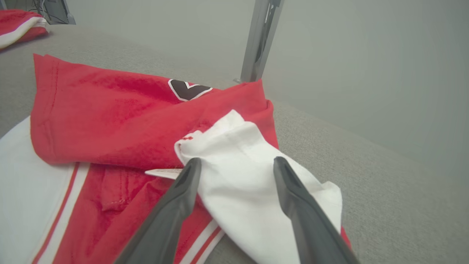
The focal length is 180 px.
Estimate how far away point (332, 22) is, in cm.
43.5
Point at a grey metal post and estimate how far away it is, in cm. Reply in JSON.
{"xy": [253, 69], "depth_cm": 60.9}
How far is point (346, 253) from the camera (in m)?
0.055
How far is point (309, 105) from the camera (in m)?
0.584
